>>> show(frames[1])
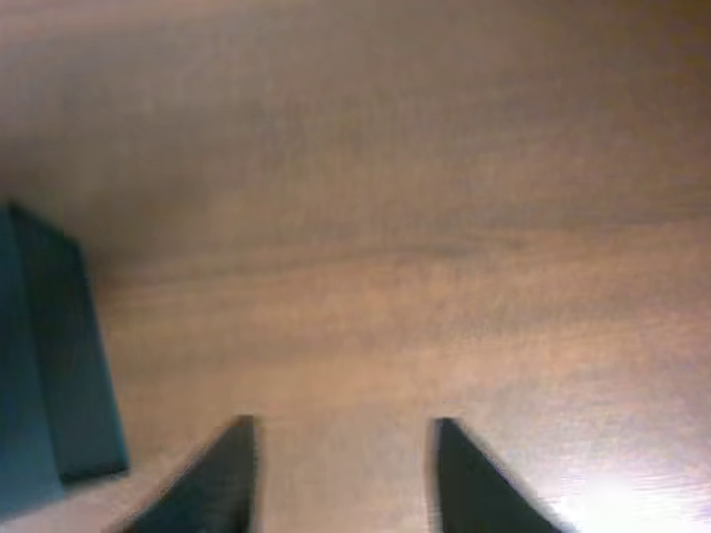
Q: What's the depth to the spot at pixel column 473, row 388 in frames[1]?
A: about 13.4 inches
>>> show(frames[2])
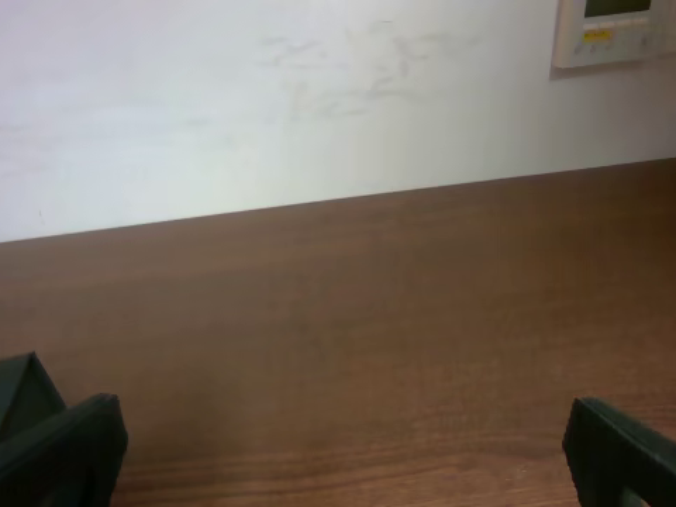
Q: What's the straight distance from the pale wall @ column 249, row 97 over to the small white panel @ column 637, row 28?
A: about 18.6 inches
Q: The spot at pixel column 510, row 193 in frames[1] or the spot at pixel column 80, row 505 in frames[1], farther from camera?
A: the spot at pixel column 510, row 193 in frames[1]
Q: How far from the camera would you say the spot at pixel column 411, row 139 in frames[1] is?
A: about 15.8 inches
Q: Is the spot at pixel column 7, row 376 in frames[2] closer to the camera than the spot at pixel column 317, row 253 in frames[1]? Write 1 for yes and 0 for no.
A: 1
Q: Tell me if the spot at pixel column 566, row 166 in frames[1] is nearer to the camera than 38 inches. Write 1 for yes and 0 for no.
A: 1
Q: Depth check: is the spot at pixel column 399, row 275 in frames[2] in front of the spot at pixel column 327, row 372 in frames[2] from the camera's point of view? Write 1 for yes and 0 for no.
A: 0
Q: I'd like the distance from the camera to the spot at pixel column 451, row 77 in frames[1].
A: about 16.6 inches
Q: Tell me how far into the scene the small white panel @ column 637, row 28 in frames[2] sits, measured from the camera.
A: about 21.0 inches
